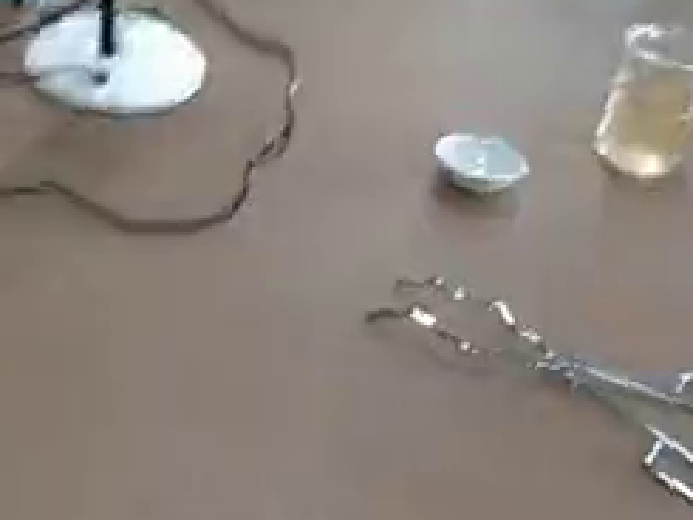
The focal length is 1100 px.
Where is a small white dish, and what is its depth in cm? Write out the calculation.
Location: (485, 165)
Opposite edges: (439, 163), (527, 163)
Size in pixels = 527 - 439 = 88 px
Physical size ≈ 6.7 cm
Distance from the camera = focal length * physical size / size in pixels = 1100 * 6.7 / 88 = 83.8 cm
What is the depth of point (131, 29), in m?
0.874
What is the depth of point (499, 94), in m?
0.951
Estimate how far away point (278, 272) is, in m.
0.688
